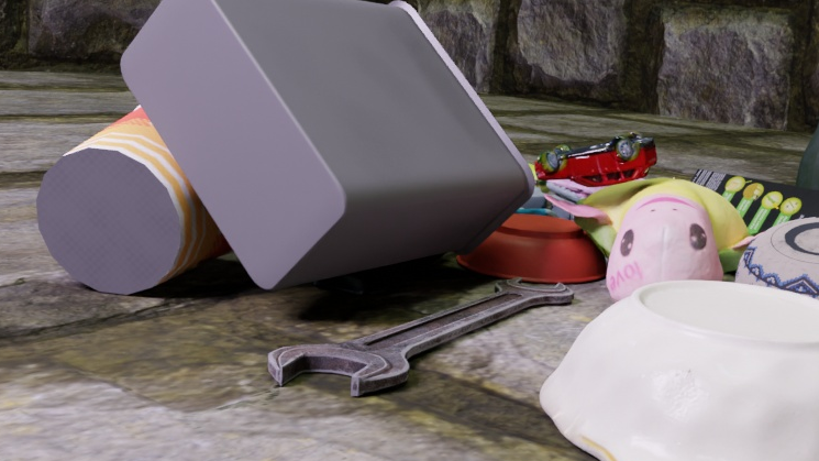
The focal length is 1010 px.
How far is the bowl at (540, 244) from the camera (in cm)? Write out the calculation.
Edge pixels: (456, 257), (605, 271)
Real size parallel to the image plane ≈ 12.0 cm
Size in the image = √((605 - 456)² + (271 - 257)²) = 150 px
Depth = focal length × real size / size in the image = 1010 × 12.0 / 150 = 80.8 cm
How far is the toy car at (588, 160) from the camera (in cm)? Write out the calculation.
Edge pixels: (535, 175), (656, 152)
Real size parallel to the image plane ≈ 9.0 cm
Size in the image = √((656 - 535)² + (175 - 152)²) = 123 px
Depth = focal length × real size / size in the image = 1010 × 9.0 / 123 = 73.9 cm
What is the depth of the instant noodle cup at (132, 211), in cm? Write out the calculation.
Edge pixels: (77, 145), (164, 283)
Real size parallel to the image plane ≈ 10.8 cm
Size in the image = √((164 - 77)² + (283 - 145)²) = 163 px
Depth = focal length × real size / size in the image = 1010 × 10.8 / 163 = 66.9 cm
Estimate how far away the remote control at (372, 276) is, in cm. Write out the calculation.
Edge pixels: (315, 286), (444, 258)
Real size parallel to the image plane ≈ 9.7 cm
Size in the image = √((444 - 315)² + (286 - 258)²) = 132 px
Depth = focal length × real size / size in the image = 1010 × 9.7 / 132 = 74.2 cm
